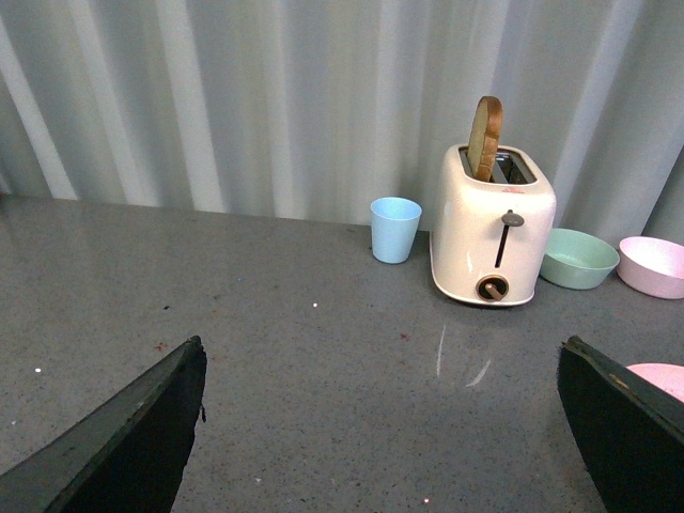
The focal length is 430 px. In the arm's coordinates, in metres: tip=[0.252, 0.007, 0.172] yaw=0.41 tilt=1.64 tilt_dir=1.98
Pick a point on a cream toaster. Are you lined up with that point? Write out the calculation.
Cream toaster: at (494, 230)
Going straight down, the gripper lands: below the image
Gap right in the image ~ 0.174 m
Gap up in the image ~ 0.380 m
Image right, in the arm's axes = (cos(yaw), sin(yaw)) = (cos(0.41), sin(0.41)) = (0.917, 0.399)
Image up, in the arm's axes = (-sin(yaw), cos(yaw)) = (-0.399, 0.917)
Move = gap right * image right + gap up * image up = 0.174 * (0.917, 0.399) + 0.380 * (-0.399, 0.917) = (0.008, 0.418) m
New position = tip + move = (0.252, 0.007) + (0.008, 0.418) = (0.260, 0.425) m
Length of the move = sqrt(0.008**2 + 0.418**2) = 0.418 m
Lined up (within 0.02 m)? 0.418 >= 0.02, so no
